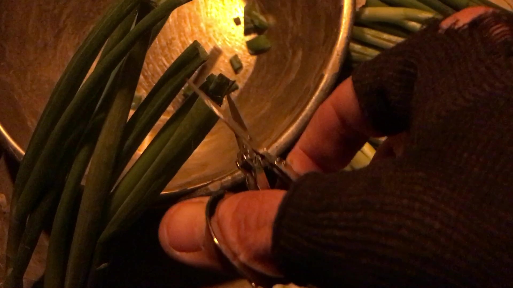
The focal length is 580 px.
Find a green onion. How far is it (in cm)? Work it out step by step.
Pixel: (79, 171)
Endpoints: (46, 286), (134, 11)
Size in the image = sqrt((134 - 46)**2 + (286 - 11)**2) = 289 px
Real size ~ 14.4 cm
Depth = focal length * real size / size in the image = 580 * 14.4 / 289 = 28.9 cm
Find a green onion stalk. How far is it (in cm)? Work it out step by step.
Pixel: (156, 168)
Endpoints: (88, 285), (226, 87)
Size in the image = sqrt((226 - 88)**2 + (285 - 87)**2) = 241 px
Real size ~ 12.1 cm
Depth = focal length * real size / size in the image = 580 * 12.1 / 241 = 29.1 cm
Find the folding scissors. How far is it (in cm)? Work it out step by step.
Pixel: (249, 150)
Endpoints: (189, 81), (287, 184)
Size in the image = sqrt((287 - 189)**2 + (184 - 81)**2) = 142 px
Real size ~ 6.8 cm
Depth = focal length * real size / size in the image = 580 * 6.8 / 142 = 27.8 cm
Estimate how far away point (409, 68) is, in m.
0.242
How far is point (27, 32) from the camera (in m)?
0.360
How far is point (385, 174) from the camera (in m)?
0.204
